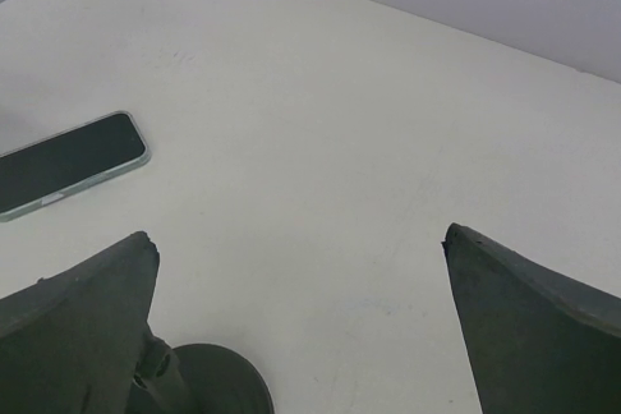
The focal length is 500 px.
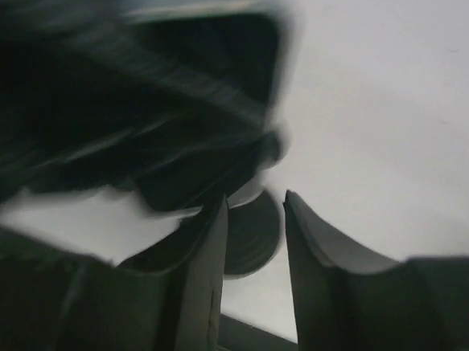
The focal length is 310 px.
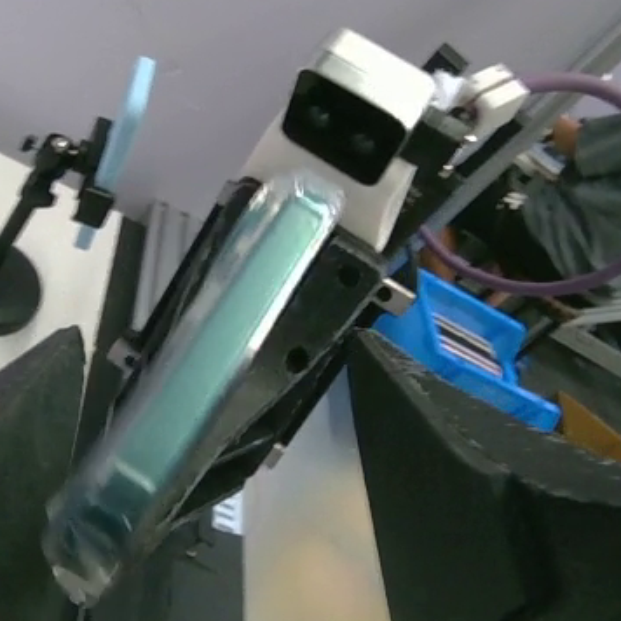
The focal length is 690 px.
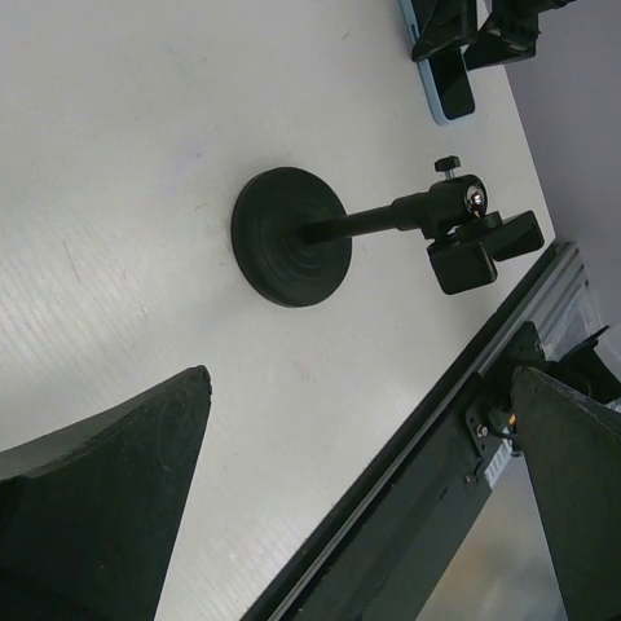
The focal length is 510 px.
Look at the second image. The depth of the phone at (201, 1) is 0.10 m.
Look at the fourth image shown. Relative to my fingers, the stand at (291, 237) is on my left.
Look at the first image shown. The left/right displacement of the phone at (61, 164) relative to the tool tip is 0.23 m left.
